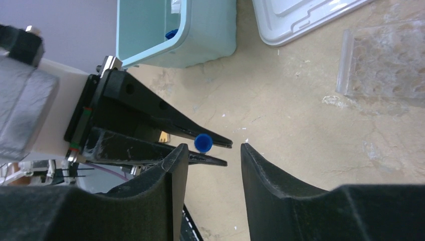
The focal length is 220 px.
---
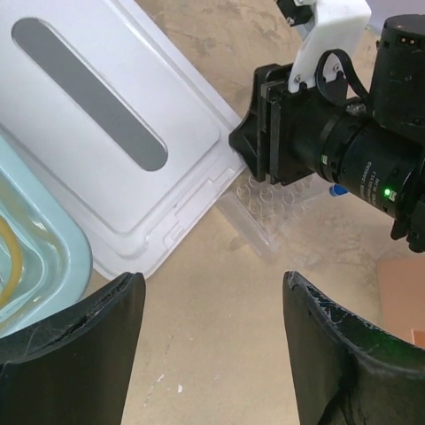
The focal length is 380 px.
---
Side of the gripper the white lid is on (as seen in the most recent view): left
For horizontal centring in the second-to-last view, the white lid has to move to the left.
